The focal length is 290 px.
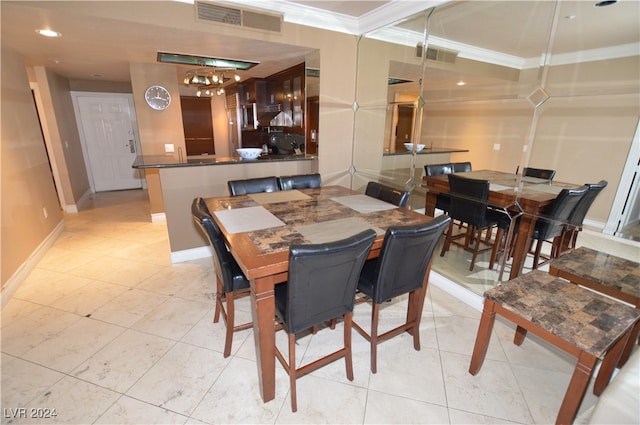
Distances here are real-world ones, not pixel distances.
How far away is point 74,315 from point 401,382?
2532 mm

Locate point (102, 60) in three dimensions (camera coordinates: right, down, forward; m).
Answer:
(-2.86, -2.00, 3.79)

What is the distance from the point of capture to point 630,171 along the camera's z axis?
5.36 feet

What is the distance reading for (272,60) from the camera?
12.7 ft

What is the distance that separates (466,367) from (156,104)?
15.8 ft

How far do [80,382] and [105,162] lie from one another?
5904mm

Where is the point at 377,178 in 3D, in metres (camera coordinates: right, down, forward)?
(0.78, -0.46, 3.90)

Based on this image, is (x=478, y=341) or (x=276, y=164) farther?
(x=276, y=164)

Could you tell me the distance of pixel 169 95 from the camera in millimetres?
4258

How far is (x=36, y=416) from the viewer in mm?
1527

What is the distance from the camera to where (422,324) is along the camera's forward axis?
90.0 inches

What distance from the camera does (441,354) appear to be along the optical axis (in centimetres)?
198

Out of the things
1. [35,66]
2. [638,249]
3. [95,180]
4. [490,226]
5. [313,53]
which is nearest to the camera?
[638,249]

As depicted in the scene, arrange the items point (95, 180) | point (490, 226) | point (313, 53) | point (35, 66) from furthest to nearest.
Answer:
point (95, 180), point (35, 66), point (313, 53), point (490, 226)

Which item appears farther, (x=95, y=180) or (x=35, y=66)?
(x=95, y=180)

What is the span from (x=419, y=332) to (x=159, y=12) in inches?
131

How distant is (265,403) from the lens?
161 cm

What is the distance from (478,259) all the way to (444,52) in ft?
7.28

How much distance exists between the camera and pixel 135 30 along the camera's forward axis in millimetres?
2576

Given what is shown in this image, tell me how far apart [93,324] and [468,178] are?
10.9 ft

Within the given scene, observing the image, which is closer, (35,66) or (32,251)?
(32,251)

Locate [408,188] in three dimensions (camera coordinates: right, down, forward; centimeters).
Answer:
(103, -28, 336)

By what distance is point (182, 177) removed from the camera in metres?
3.03
